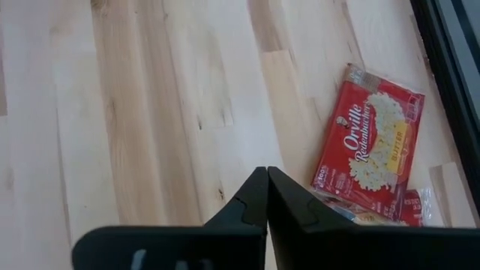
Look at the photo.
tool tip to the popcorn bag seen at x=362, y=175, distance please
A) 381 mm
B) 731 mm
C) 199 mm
C

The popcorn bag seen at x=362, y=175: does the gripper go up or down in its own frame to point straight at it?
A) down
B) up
A

